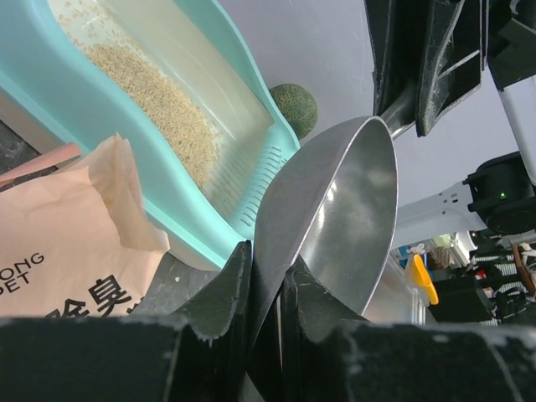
Suppose the robot wants the litter box seen at x=27, y=71 to leave its view as fast as possible. Should it rotate the camera right or left?
Answer: Right
The litter box seen at x=27, y=71 lands on which side, right or left, if the image is flipped side-to-side?
Answer: Right
